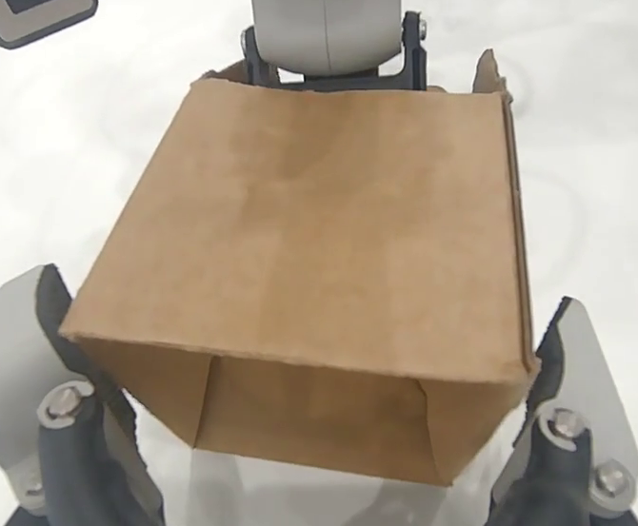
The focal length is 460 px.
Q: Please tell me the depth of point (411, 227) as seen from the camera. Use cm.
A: From the viewpoint of this photo, point (411, 227) is 9.4 cm away.
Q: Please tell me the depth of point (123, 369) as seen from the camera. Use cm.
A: From the viewpoint of this photo, point (123, 369) is 9.2 cm away.
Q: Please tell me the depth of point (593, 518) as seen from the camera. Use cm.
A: From the viewpoint of this photo, point (593, 518) is 7.5 cm away.
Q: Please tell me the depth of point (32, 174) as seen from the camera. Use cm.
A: From the viewpoint of this photo, point (32, 174) is 23.8 cm away.
